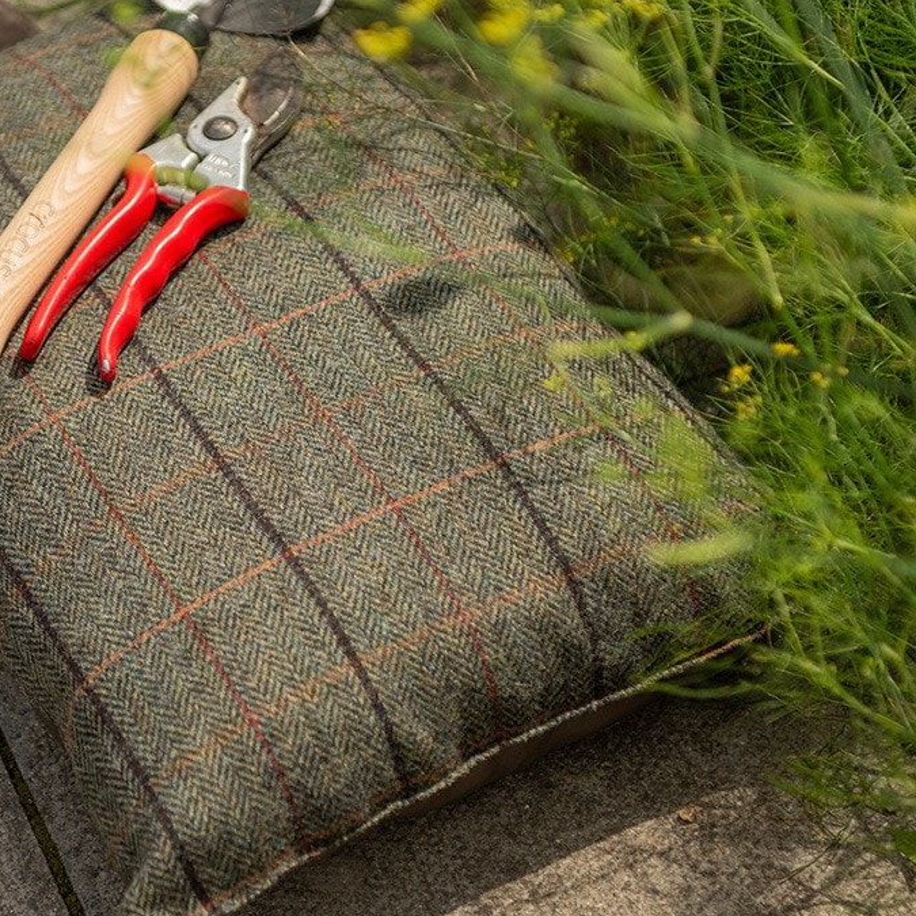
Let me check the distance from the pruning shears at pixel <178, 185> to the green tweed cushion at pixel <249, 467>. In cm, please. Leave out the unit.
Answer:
14
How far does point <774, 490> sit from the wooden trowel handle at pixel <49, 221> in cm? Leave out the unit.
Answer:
33
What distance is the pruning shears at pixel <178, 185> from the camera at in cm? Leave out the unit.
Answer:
98
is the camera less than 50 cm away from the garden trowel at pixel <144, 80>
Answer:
No.
